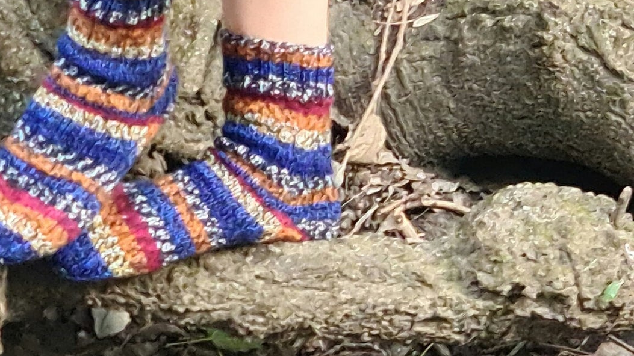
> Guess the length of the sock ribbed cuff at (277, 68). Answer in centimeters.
9.1
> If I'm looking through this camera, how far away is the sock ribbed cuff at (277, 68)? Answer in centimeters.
120.6
